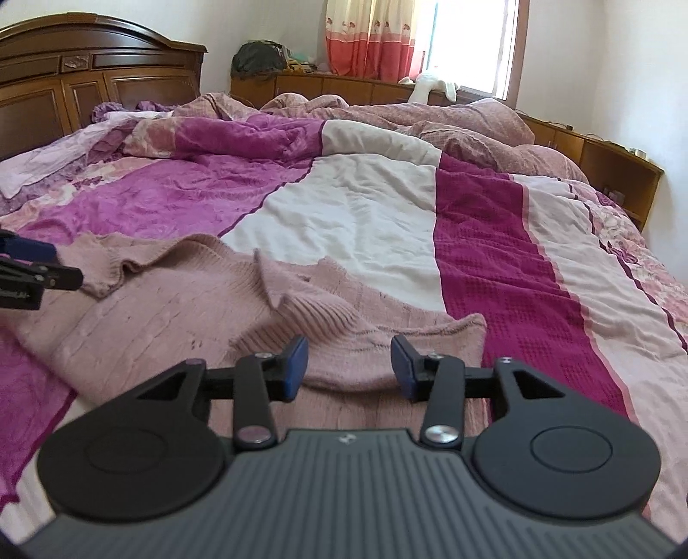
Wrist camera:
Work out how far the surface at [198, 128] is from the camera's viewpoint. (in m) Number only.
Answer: 0.69
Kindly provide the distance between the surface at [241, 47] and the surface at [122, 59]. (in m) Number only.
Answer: 1.37
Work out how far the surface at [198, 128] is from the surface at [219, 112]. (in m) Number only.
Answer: 0.34
